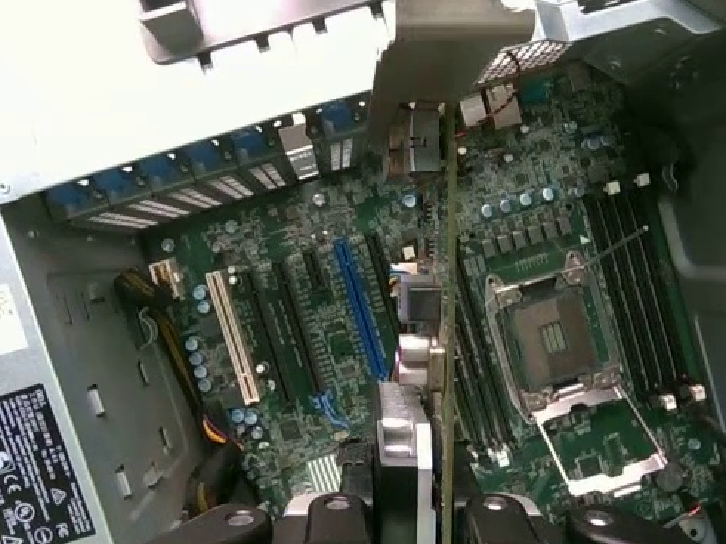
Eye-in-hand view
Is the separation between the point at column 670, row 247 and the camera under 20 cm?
No
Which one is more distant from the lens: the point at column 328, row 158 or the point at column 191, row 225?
The point at column 191, row 225
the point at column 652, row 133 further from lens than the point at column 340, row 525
Yes
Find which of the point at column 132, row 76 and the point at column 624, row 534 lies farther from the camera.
The point at column 132, row 76
